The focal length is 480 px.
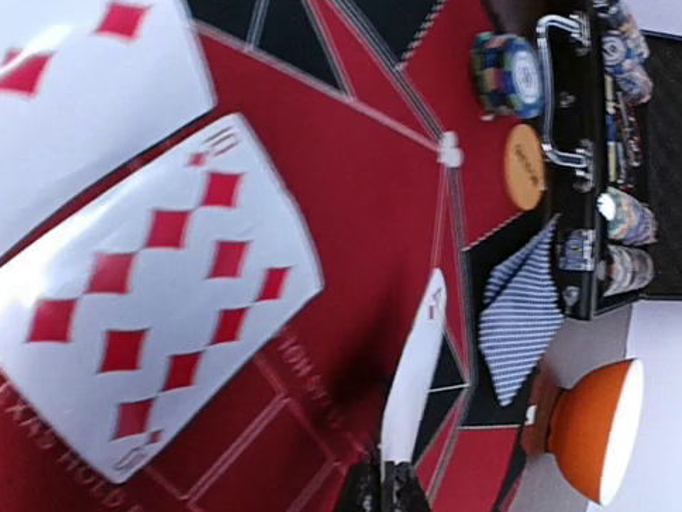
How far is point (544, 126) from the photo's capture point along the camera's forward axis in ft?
0.856

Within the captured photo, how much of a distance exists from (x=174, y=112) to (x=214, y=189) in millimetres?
22

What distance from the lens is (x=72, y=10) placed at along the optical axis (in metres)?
0.083

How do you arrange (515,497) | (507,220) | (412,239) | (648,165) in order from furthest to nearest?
(648,165), (515,497), (507,220), (412,239)

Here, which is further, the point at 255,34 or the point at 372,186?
the point at 372,186

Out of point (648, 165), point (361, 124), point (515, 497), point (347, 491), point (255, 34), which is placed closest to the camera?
point (347, 491)

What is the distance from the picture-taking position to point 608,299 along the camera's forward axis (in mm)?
306

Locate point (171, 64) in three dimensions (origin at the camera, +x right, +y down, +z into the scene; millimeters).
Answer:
(-41, -45, 102)

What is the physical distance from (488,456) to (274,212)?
0.648 feet

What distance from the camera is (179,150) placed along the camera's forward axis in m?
0.113

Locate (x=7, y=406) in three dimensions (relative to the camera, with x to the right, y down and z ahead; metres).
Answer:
(-0.075, 0.035, 0.086)

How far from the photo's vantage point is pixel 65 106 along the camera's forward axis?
85 millimetres

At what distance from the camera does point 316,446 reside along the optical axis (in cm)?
15.3

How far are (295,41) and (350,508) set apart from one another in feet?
0.415

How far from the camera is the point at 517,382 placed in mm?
242

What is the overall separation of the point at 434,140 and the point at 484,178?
1.75 inches

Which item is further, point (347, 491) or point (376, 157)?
point (376, 157)

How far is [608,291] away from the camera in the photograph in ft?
0.907

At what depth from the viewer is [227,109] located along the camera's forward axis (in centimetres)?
12.3

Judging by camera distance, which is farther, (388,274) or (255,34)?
(388,274)

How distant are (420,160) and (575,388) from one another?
23.9 centimetres

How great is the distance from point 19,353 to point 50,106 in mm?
52

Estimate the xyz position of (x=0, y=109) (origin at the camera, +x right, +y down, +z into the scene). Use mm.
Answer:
(-68, -27, 75)
